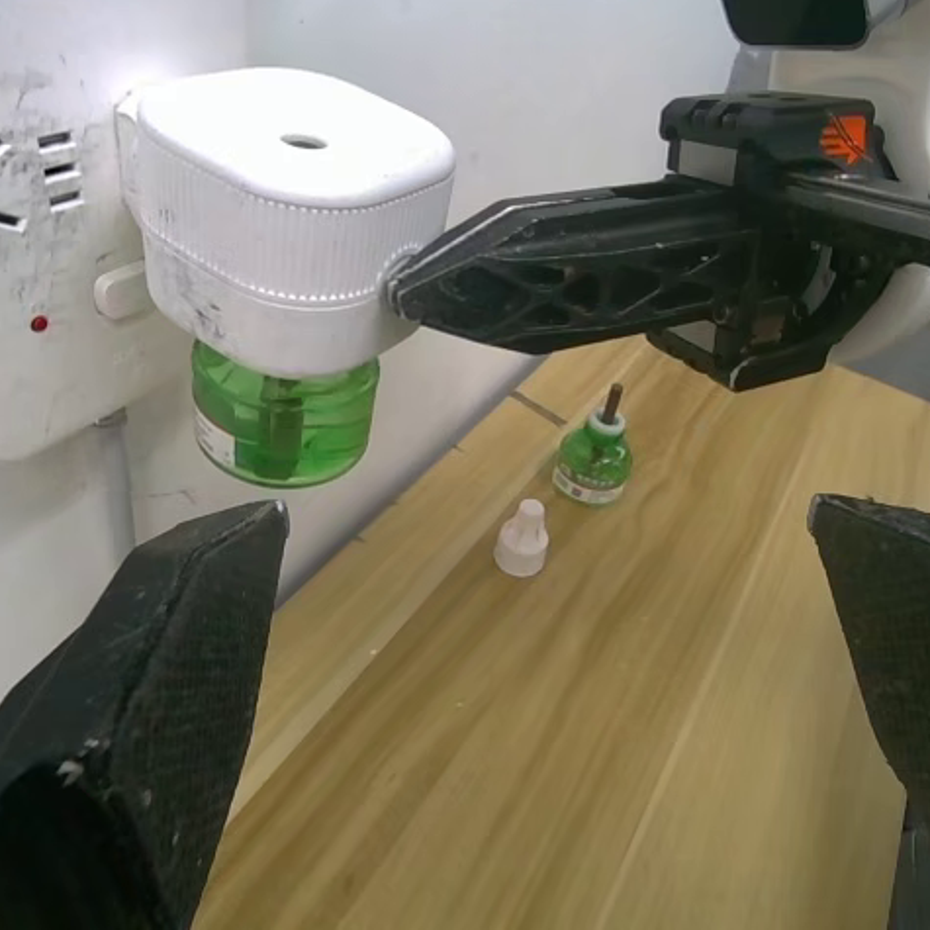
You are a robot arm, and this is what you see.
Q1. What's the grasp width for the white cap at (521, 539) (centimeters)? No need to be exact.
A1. Roughly 3 cm.

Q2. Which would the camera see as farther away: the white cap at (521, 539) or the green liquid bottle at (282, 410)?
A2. The white cap.

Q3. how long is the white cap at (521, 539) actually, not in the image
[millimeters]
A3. Roughly 42 mm.

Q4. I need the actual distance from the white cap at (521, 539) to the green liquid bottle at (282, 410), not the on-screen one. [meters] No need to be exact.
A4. Roughly 0.25 m.

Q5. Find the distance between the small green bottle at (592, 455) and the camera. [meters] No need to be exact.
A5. Roughly 0.45 m.

